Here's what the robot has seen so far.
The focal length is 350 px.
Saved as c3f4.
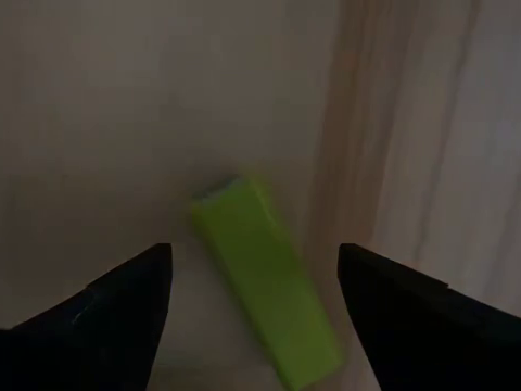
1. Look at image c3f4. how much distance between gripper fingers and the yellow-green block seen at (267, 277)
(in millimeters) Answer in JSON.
{"result_mm": 7}
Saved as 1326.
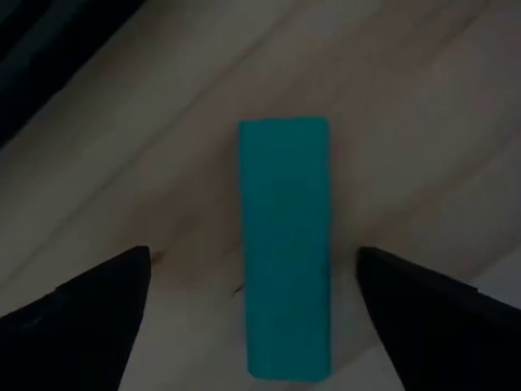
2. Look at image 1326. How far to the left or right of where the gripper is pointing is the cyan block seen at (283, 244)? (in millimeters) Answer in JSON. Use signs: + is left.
{"left_mm": -6}
